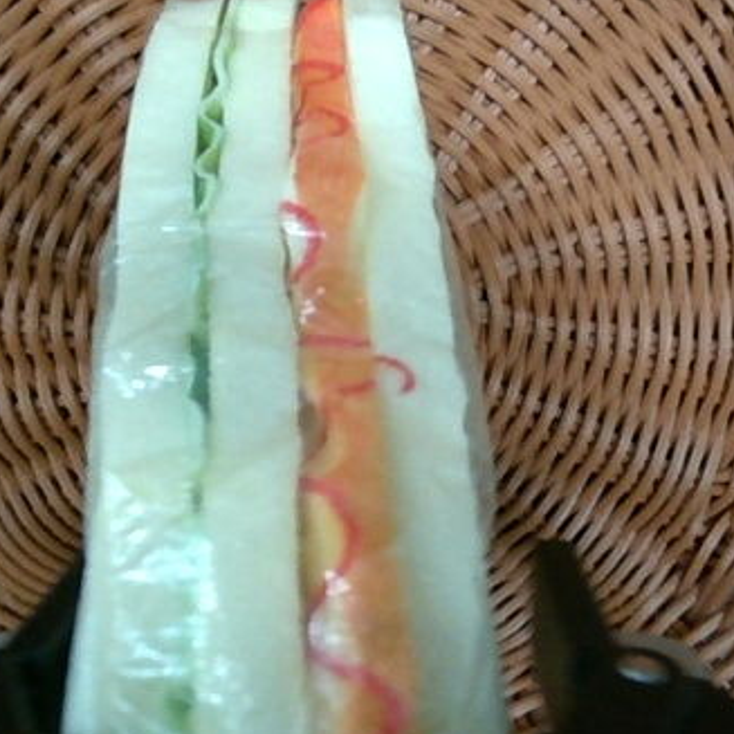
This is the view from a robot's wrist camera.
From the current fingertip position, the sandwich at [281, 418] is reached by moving 4 mm left, 44 mm up and 46 mm back.
